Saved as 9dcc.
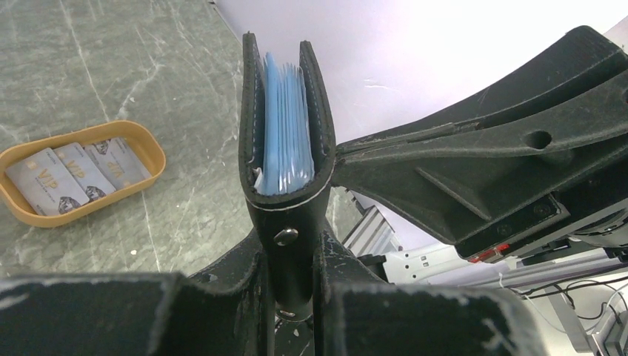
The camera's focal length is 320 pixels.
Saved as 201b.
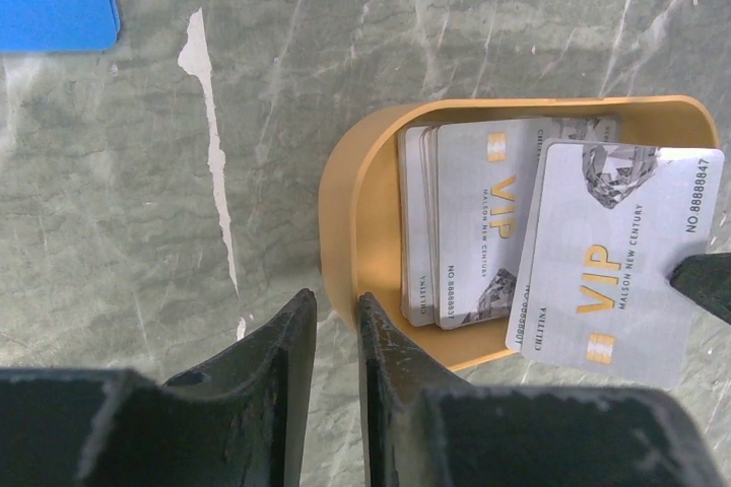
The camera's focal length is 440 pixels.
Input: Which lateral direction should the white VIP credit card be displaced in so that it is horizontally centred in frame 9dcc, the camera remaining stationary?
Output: right
